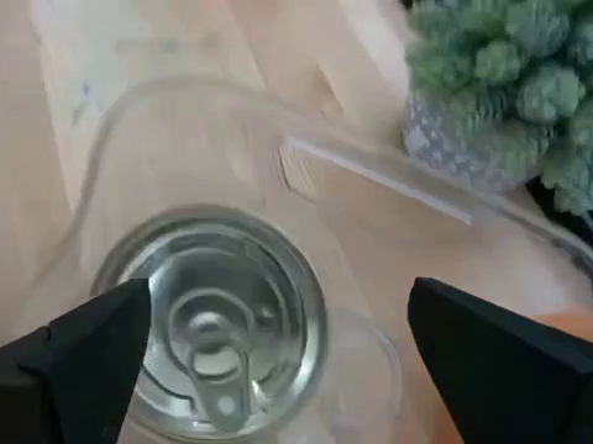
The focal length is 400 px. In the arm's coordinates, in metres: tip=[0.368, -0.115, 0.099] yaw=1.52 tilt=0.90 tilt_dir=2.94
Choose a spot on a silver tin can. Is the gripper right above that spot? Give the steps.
Silver tin can: at (213, 327)
Going straight down, the gripper lands at: (226, 361)
Gap right in the picture ≈ -0.008 m
Gap up in the picture ≈ 0.015 m
Picture right, in the arm's axes = (cos(yaw), sin(yaw)) = (cos(1.52), sin(1.52)) = (0.051, 0.999)
Picture up, in the arm's axes = (-sin(yaw), cos(yaw)) = (-0.999, 0.051)
Move = gap right × picture right + gap up × picture up = -0.008 × (0.051, 0.999) + 0.015 × (-0.999, 0.051) = (-0.015, -0.007) m
New position = tip + move = (0.368, -0.115) + (-0.015, -0.007) = (0.353, -0.122) m
Distance to move = √((-0.015)² + (-0.007)²) = 0.017 m
Lined up (within 0.02 m)? 0.017 < 0.02, so yes
